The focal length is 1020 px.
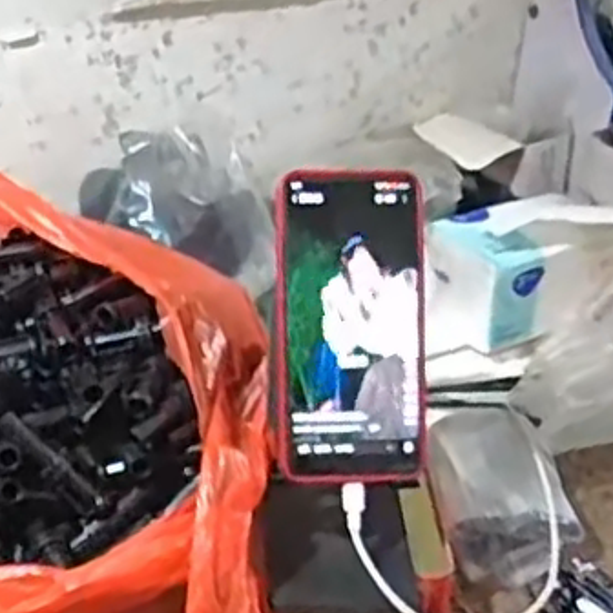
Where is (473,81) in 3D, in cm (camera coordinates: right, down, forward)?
(15.8, -21.3, 98.4)

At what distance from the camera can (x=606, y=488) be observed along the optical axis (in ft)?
2.326

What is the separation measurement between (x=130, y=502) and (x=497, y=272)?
34.7 cm

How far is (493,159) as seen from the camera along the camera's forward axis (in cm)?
90.2

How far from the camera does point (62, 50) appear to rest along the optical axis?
2.547 feet

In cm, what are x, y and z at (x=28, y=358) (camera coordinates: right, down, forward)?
(-15.1, 2.8, 54.7)

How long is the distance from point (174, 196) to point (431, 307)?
23.1 cm

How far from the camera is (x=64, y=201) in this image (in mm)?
835

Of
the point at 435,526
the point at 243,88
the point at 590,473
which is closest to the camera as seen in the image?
the point at 435,526

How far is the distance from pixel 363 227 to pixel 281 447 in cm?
12.5

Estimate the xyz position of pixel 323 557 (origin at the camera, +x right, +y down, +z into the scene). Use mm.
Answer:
(9, 137, 553)

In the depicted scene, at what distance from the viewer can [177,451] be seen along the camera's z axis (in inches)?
21.36

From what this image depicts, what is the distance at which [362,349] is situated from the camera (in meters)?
0.542

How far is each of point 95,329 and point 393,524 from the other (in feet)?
0.658

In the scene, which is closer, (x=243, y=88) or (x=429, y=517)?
(x=429, y=517)

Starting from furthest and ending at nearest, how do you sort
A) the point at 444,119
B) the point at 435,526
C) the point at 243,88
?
1. the point at 444,119
2. the point at 243,88
3. the point at 435,526

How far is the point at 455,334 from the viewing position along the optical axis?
81.3 cm

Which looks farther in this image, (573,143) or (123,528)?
(573,143)

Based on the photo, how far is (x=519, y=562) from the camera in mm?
613

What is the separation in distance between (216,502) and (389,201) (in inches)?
7.22

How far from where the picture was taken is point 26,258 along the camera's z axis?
23.12 inches

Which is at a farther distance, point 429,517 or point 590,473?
point 590,473

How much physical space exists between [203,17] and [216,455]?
0.434 m
